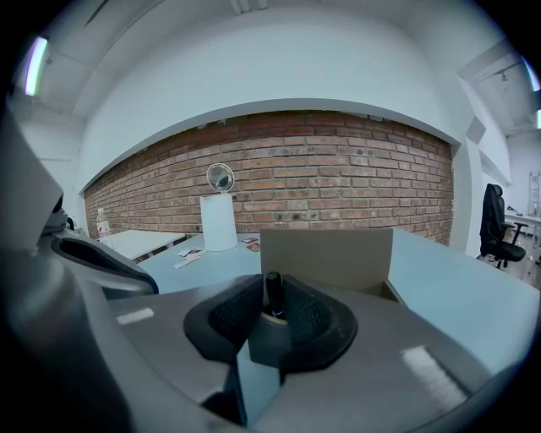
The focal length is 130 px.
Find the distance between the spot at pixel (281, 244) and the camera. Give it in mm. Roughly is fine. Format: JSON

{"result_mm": 146}

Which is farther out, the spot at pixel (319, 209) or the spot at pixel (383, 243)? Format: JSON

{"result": "spot at pixel (319, 209)"}

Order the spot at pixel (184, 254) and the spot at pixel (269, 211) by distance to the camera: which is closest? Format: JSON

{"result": "spot at pixel (184, 254)"}

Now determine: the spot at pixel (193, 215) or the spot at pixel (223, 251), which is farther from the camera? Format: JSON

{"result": "spot at pixel (193, 215)"}

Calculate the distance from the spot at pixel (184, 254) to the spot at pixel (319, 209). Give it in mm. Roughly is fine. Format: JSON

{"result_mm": 644}

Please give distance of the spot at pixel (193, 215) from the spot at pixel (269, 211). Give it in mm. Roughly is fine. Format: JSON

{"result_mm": 481}

